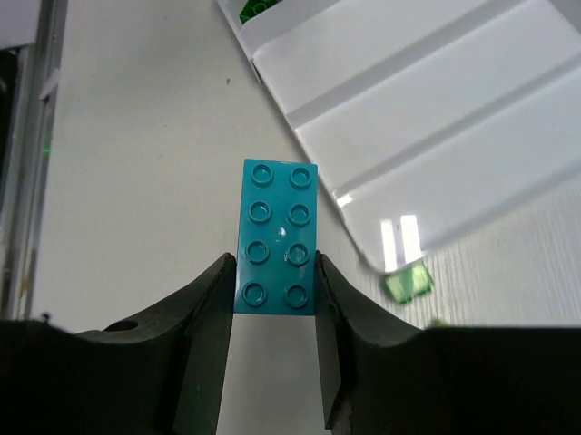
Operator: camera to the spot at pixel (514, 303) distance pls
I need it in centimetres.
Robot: 27.3 cm.
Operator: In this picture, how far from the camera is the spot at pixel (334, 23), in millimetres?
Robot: 356 mm.
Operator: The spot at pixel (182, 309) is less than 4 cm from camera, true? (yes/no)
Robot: No.
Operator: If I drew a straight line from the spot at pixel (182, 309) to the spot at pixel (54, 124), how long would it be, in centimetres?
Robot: 42.3 cm.
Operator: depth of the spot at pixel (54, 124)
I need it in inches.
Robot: 15.9 in.
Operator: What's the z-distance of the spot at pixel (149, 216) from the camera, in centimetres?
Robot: 35.3 cm.
